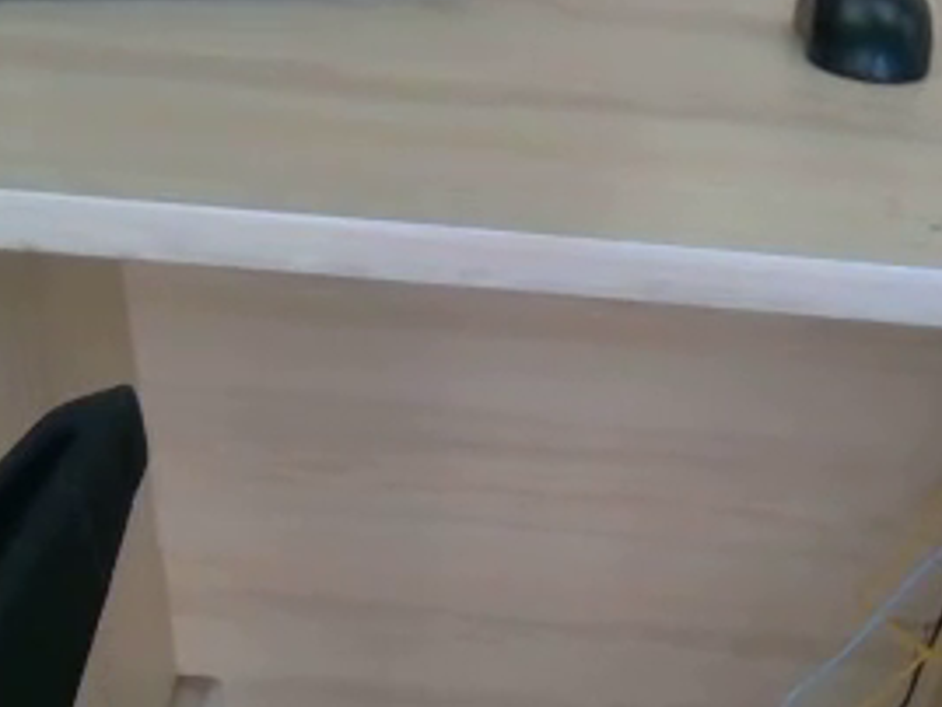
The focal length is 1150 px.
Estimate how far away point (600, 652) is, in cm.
106.0
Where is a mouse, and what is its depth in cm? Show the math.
Position in the image: (863, 12)
Edges: (796, 28), (929, 28)
Span in the image = 929 - 796 = 133 px
Actual span ~ 5.2 cm
Depth = focal length * actual span / span in the image = 1150 * 5.2 / 133 = 45.0 cm
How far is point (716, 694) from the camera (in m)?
1.081
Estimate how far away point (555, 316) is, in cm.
84.3
